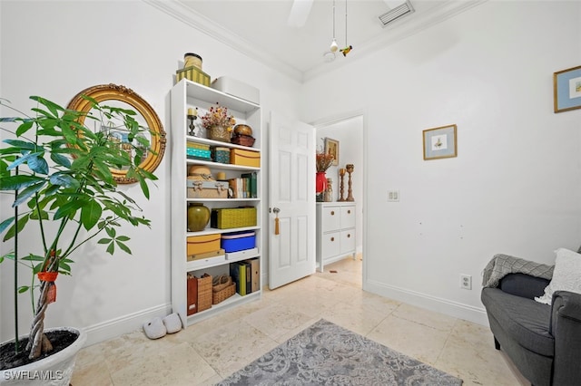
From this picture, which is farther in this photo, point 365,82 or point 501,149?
point 365,82

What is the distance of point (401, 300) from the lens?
2486 millimetres

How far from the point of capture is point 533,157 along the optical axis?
6.06ft

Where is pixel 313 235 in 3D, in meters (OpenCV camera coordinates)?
(0.32, 0.59, 3.34)

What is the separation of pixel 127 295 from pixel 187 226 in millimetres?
705

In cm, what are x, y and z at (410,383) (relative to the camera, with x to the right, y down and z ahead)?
(70, 111, 140)

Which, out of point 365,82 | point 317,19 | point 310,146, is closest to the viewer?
point 317,19

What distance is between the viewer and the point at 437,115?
230 centimetres

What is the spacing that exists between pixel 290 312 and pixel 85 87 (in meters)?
2.51

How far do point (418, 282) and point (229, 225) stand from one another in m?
1.97

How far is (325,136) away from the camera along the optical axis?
4.41 m

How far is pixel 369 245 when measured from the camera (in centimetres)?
274

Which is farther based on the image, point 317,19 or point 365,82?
point 365,82

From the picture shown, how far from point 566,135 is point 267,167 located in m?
2.59

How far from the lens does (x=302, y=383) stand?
55.2 inches

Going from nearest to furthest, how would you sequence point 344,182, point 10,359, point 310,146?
point 10,359 → point 310,146 → point 344,182

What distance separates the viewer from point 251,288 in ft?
8.18

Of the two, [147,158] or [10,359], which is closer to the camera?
[10,359]

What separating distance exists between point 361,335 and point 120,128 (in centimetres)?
251

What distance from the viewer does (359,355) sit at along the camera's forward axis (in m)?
1.64

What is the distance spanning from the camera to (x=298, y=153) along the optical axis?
10.3 feet

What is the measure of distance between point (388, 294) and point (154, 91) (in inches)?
120

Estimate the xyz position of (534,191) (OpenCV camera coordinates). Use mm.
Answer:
(1862, -10, 1840)
